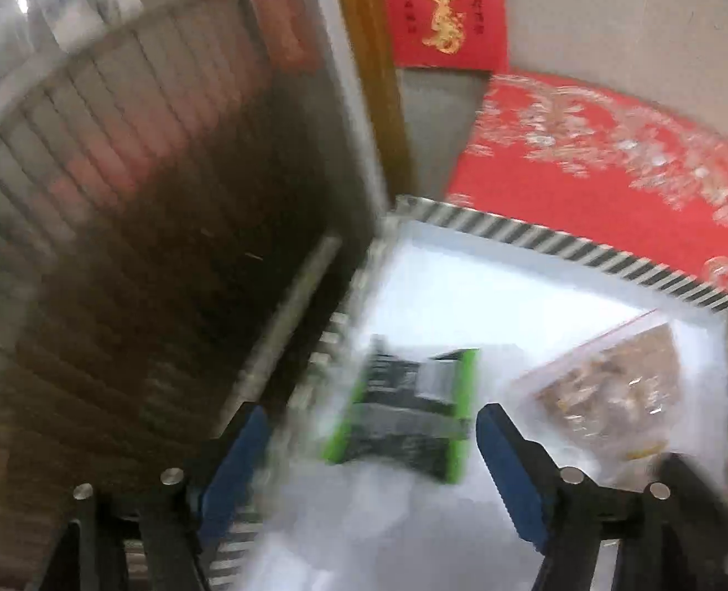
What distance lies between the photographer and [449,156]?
578mm

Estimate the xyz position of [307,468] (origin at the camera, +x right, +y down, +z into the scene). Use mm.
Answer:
(-27, 82, 145)

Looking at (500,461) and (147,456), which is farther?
(147,456)

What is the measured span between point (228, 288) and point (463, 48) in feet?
1.49

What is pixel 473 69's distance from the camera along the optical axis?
0.40 metres

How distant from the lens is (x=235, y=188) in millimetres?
328

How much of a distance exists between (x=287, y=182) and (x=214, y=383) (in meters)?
0.26

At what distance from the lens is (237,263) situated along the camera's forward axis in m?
0.36

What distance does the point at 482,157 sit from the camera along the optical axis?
0.26 m

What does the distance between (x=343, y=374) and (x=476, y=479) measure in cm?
8.0

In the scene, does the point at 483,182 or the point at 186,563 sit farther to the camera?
the point at 483,182

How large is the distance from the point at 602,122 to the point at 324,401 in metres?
0.39

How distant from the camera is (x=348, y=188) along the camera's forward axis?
0.56m

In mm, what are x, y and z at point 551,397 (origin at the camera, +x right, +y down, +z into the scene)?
(82, 44, 128)

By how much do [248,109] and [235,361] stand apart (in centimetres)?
29.3

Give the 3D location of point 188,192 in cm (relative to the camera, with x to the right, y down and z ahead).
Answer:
(-16.2, -9.7, 27.4)

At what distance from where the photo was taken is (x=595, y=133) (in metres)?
0.26

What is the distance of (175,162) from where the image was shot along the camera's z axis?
25.1 cm

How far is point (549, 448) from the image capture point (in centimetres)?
12.8

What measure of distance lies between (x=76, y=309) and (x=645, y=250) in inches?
16.75

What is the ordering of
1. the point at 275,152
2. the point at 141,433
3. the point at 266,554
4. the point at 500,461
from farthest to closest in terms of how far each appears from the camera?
the point at 275,152 > the point at 141,433 > the point at 266,554 > the point at 500,461

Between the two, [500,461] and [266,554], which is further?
[266,554]

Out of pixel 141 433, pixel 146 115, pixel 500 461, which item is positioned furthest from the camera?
pixel 141 433
